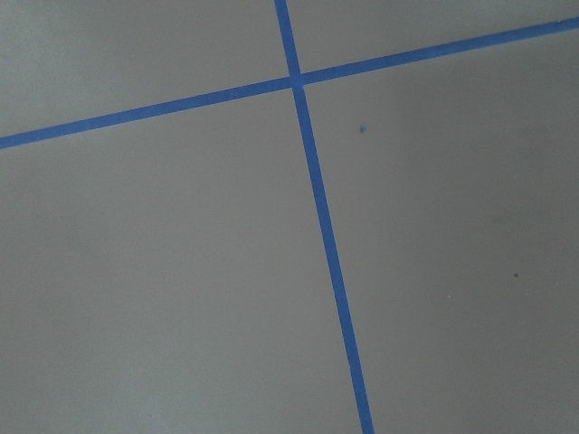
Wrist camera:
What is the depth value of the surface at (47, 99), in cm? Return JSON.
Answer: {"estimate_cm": 37.3}
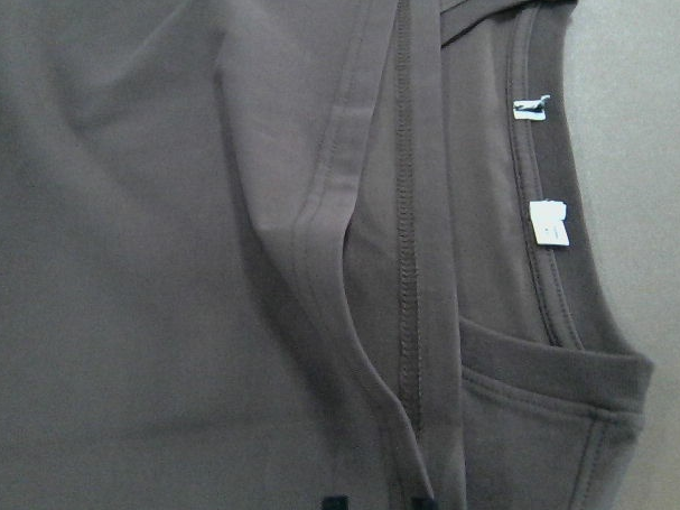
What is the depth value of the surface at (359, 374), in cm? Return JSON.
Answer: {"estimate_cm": 19.9}
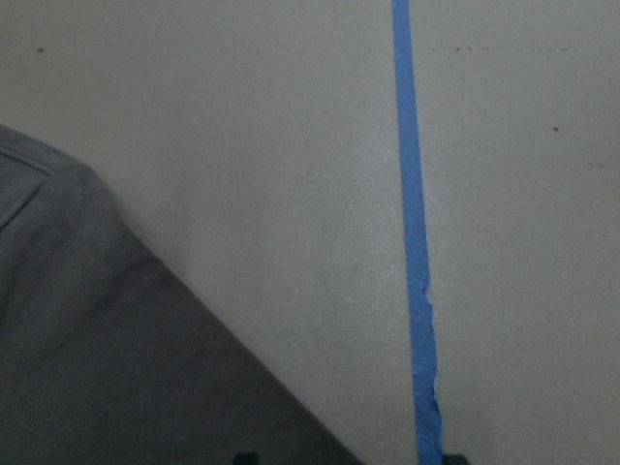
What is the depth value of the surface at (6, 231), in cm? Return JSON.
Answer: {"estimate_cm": 21.0}
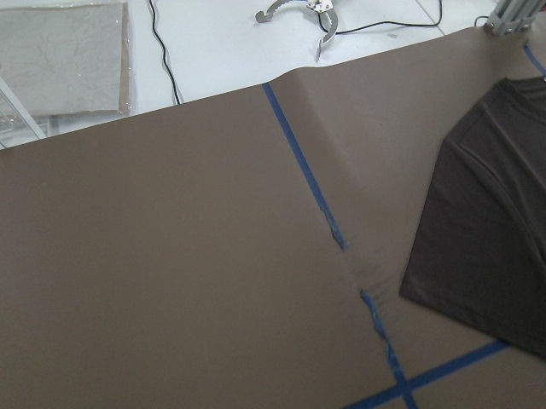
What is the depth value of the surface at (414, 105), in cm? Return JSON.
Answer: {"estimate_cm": 54.1}
